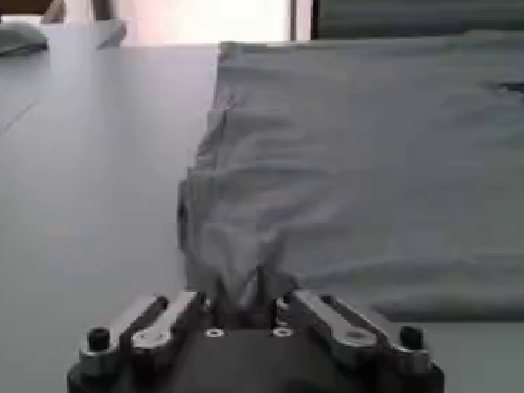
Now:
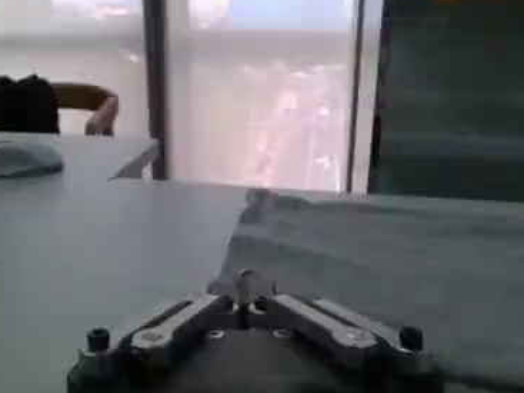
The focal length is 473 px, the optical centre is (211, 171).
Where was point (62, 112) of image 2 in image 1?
[4, 19]
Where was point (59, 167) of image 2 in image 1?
[44, 45]
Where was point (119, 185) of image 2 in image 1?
[108, 51]
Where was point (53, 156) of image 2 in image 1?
[40, 35]
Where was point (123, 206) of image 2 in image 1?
[118, 63]
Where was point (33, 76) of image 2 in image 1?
out of view
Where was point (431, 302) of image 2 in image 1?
[366, 89]
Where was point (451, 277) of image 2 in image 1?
[380, 77]
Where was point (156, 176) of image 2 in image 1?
hidden
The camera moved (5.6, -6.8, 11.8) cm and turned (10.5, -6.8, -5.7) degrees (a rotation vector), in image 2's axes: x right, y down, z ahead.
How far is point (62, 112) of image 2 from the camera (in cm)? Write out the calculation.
Same point in image 1: (4, 19)
Lens distortion: small
Without the rotation = (4, 19) rotated by (-10.5, 6.8, 5.7) degrees = (85, 99)
Disparity in x = 85 - 62 = 23 px
Pixels from centre = 85 - 211 = -126 px
Depth = (focal length * move right - pixels from centre * move ahead) / disparity = (473 * 5.6 - (-126) * 11.8) / 23 = (2648.8 - (-1486.8)) / 23 = 4135.6 / 23 = 179.8 cm
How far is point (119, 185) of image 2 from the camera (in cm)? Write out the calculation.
Same point in image 1: (108, 51)
Lens distortion: small
Without the rotation = (108, 51) rotated by (-10.5, 6.8, 5.7) degrees = (175, 135)
Disparity in x = 175 - 119 = 56 px
Pixels from centre = 175 - 211 = -36 px
Depth = (focal length * move right - pixels from centre * move ahead) / disparity = (473 * 5.6 - (-36) * 11.8) / 56 = (2648.8 - (-424.8)) / 56 = 3073.6 / 56 = 54.9 cm
